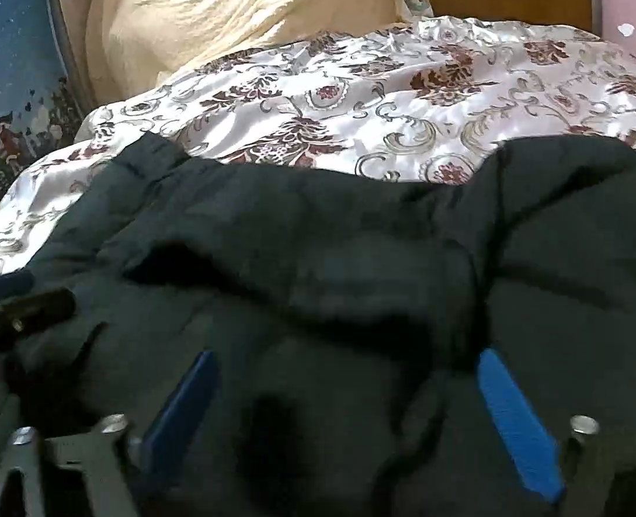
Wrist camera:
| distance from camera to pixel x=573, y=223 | 0.16 m |
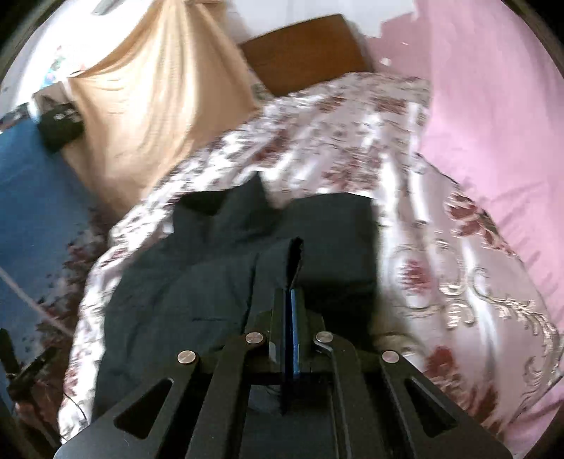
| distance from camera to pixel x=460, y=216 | 0.22 m |
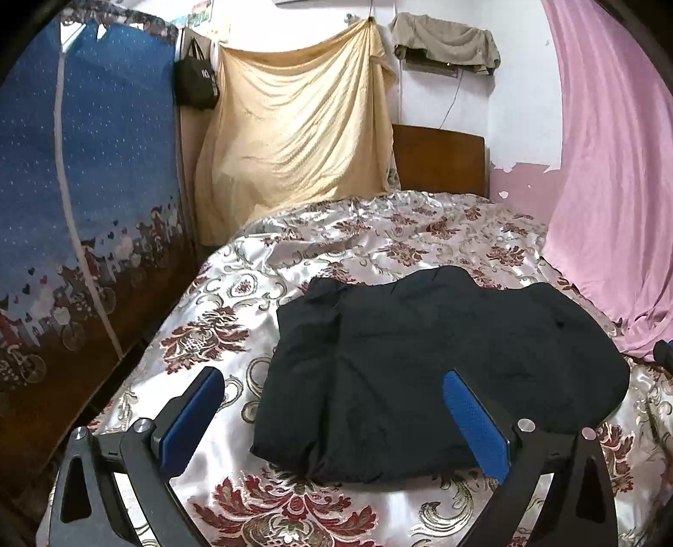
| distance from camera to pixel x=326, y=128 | 1.38 m |
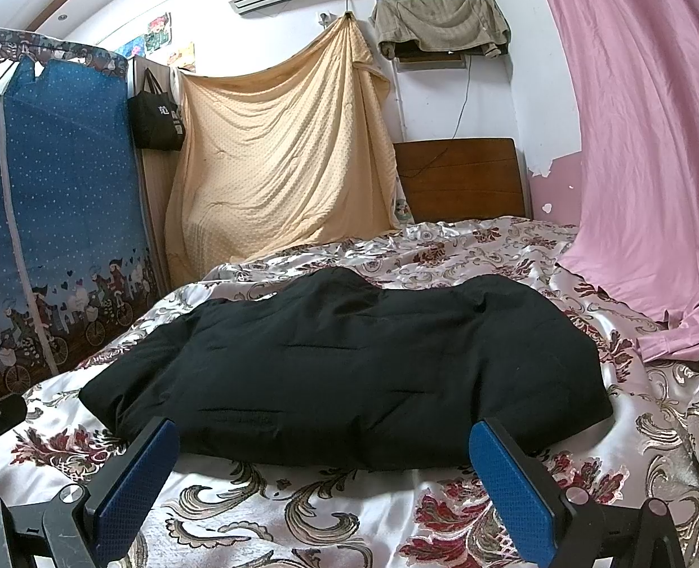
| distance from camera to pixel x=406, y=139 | 1.92 m |
